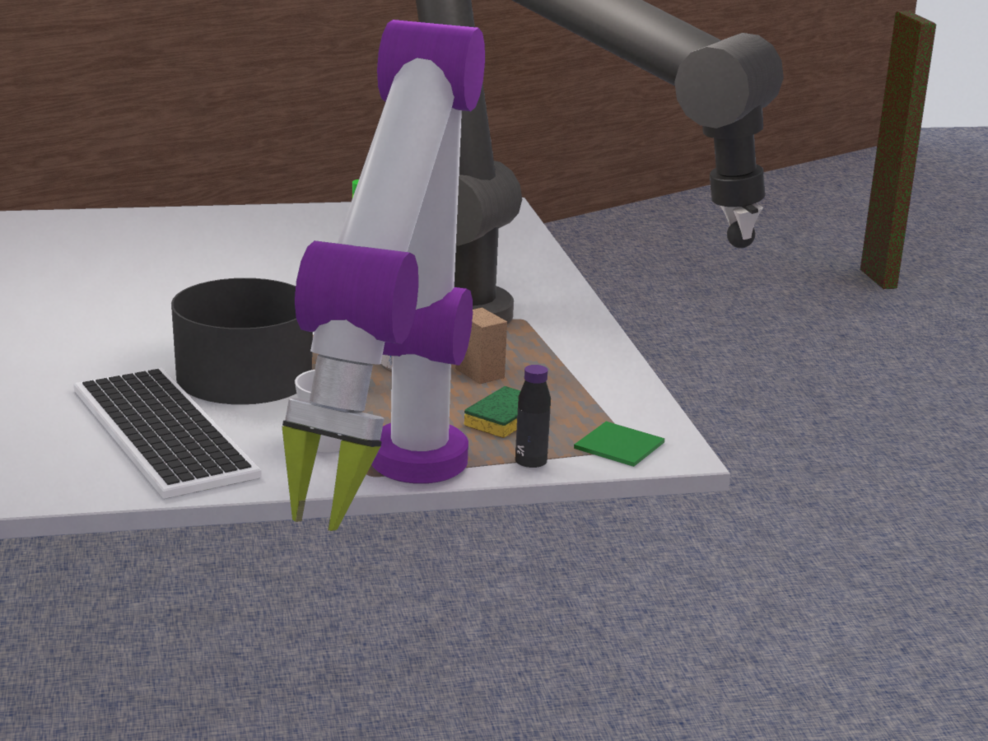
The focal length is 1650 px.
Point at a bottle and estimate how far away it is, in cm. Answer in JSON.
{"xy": [533, 418], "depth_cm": 211.9}
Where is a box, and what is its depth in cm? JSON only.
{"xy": [485, 348], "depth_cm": 236.7}
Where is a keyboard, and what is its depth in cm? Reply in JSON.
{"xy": [166, 433], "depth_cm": 216.0}
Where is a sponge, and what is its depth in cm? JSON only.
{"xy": [495, 412], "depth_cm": 223.9}
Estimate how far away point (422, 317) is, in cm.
201.8
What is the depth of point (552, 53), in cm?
566.5
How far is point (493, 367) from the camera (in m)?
2.389
